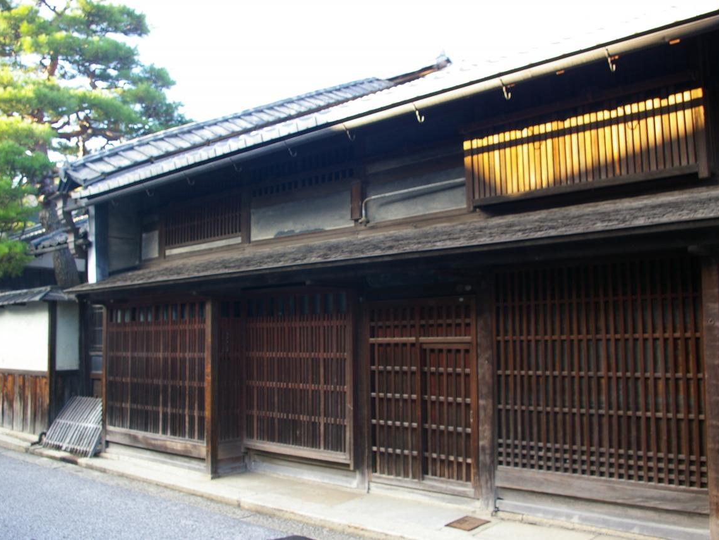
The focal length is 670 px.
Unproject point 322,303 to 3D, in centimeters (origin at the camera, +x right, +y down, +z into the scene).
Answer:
(-57, 52, 1031)

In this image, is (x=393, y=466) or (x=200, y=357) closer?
(x=393, y=466)

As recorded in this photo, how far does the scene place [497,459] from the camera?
812cm

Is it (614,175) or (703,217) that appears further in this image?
(614,175)

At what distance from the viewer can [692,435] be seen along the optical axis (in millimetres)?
6705

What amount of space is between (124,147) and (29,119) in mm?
5270

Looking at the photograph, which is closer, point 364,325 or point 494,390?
point 494,390

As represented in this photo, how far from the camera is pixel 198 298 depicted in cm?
1177

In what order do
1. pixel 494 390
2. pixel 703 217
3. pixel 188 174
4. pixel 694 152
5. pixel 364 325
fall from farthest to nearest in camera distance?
pixel 188 174
pixel 364 325
pixel 494 390
pixel 694 152
pixel 703 217

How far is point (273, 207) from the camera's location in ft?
37.4

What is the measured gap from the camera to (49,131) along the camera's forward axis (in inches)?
670

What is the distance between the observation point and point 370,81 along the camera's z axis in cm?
1714

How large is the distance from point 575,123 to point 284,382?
589 centimetres

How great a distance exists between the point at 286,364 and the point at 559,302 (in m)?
4.75

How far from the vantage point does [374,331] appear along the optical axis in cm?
962

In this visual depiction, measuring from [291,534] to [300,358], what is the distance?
3.08 meters

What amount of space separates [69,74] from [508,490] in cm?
1959

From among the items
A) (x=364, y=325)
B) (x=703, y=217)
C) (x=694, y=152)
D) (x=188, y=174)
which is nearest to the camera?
(x=703, y=217)

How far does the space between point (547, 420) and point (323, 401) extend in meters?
3.54

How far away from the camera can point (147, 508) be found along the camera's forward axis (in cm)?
951

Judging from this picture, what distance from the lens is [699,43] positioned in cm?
680

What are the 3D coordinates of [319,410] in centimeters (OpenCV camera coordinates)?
(-60, 212, 1008)

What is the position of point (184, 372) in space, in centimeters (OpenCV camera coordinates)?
(-315, 184, 1197)
